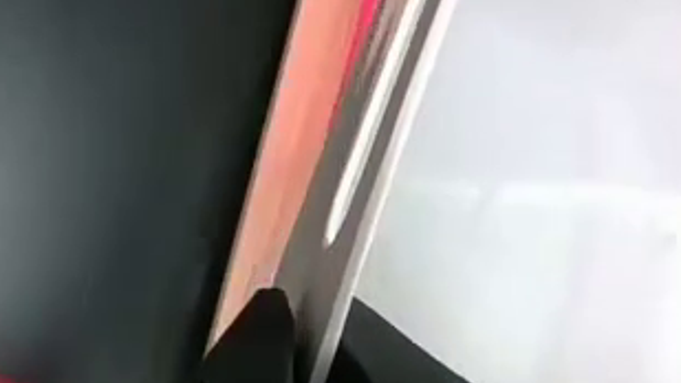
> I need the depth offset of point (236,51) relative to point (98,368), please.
Roughly 5 centimetres farther from the camera.
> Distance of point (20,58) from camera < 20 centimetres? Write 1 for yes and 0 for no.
0
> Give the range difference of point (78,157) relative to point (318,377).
Around 23 centimetres, I think.
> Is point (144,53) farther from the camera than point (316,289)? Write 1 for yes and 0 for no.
1
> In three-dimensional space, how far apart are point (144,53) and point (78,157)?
Just about 6 centimetres.
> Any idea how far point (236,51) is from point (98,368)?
Approximately 17 centimetres.
